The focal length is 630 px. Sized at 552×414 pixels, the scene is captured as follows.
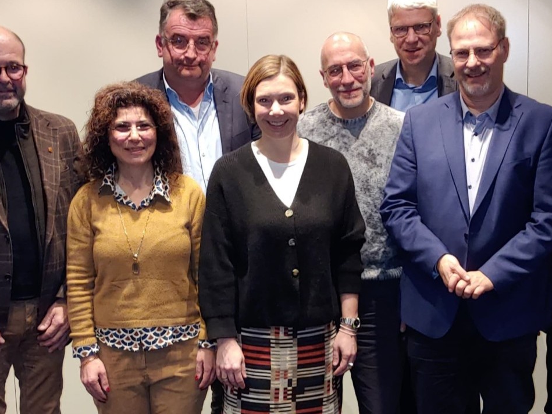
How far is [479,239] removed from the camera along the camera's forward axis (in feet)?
6.64

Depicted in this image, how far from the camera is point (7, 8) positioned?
11.8 feet

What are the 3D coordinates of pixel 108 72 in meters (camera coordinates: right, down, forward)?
(-0.95, -0.76, 3.58)

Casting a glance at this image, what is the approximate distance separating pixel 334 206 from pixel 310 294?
29 cm

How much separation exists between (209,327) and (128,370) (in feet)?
1.04

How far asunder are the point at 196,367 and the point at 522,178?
123 centimetres

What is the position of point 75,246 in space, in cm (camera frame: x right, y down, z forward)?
(-66, 13, 209)

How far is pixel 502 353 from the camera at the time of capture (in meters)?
2.05

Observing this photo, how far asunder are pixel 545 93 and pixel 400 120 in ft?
4.69

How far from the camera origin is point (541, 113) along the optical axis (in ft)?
6.67

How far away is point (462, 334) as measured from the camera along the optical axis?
6.88ft

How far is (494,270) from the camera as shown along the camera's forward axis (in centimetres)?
196

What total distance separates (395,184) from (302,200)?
14.3 inches

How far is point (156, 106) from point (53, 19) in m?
1.83

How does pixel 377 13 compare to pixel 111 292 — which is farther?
pixel 377 13

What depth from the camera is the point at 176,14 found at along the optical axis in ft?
7.96

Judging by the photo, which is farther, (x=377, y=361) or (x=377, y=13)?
(x=377, y=13)

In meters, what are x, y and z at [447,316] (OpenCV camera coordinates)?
(0.56, 0.36, 2.06)

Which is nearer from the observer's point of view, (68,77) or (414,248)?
(414,248)

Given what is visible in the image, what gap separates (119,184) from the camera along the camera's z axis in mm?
2132

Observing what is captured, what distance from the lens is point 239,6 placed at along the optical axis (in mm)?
3451
